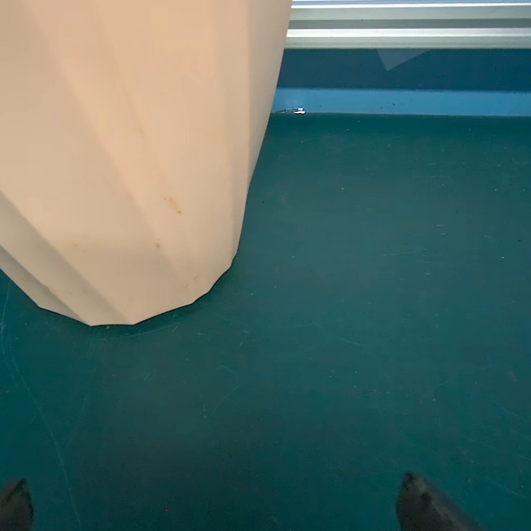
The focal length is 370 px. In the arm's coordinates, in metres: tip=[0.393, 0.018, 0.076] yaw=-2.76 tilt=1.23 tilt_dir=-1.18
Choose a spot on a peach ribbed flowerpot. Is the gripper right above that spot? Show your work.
Peach ribbed flowerpot: at (64, 115)
Where the gripper would land: (220, 519)
Error right in the picture ≈ -0.043 m
Error up in the picture ≈ 0.073 m
Picture right, in the arm's axes = (cos(yaw), sin(yaw)) = (cos(-2.76), sin(-2.76)) = (-0.928, -0.372)
Picture up, in the arm's axes = (-sin(yaw), cos(yaw)) = (0.372, -0.928)
Move = error right · picture right + error up · picture up = -0.043 · (-0.928, -0.372) + 0.073 · (0.372, -0.928) = (0.067, -0.052) m
New position = tip + move = (0.393, 0.018) + (0.067, -0.052) = (0.460, -0.034) m
Length of the move = √(0.067² + (-0.052)²) = 0.085 m
Lined up (within 0.02 m)? 0.085 ≥ 0.02, so no
